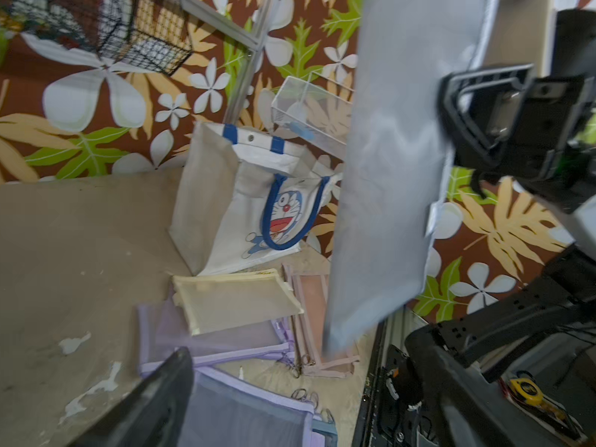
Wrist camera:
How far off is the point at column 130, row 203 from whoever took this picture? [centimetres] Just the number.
55.9
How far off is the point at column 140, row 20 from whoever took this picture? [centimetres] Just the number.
49.2
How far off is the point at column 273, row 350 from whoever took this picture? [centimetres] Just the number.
42.2
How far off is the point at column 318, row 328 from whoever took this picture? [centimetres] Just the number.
50.1
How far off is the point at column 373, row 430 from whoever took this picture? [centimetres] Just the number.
41.0
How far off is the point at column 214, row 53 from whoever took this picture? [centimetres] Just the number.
67.0
